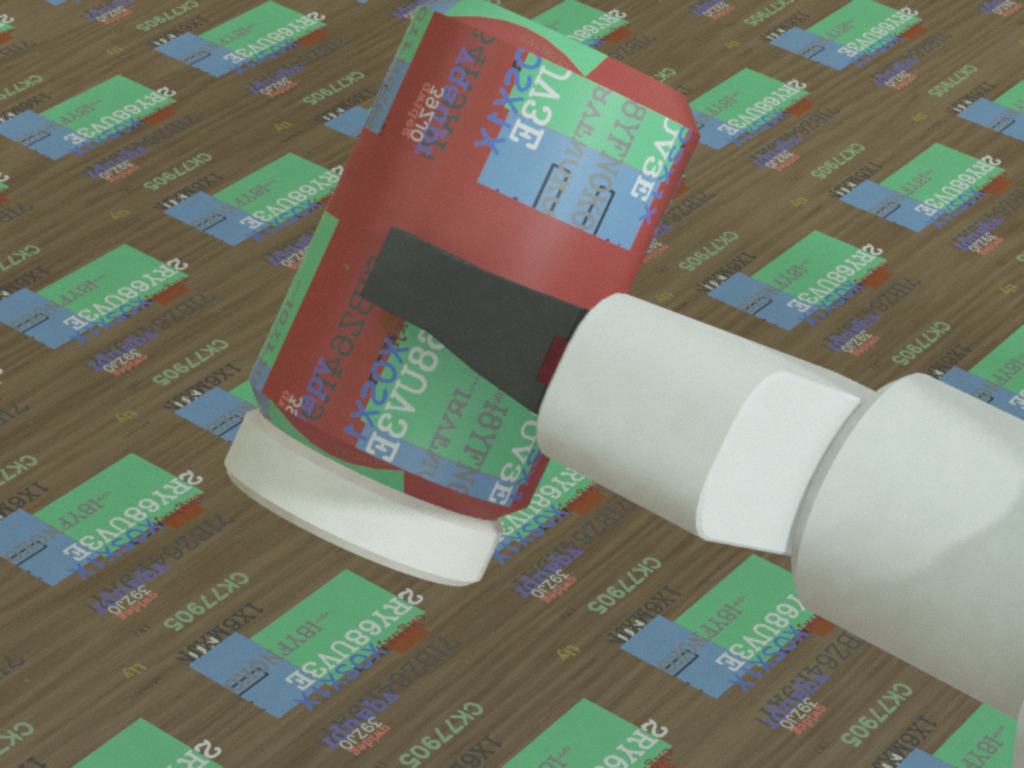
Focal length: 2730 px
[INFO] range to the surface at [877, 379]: 191 cm
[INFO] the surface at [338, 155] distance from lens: 212 cm
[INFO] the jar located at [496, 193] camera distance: 53 cm
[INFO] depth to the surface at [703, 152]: 216 cm
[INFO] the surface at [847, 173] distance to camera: 214 cm
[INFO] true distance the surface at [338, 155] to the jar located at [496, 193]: 160 cm
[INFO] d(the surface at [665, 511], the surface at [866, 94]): 182 cm
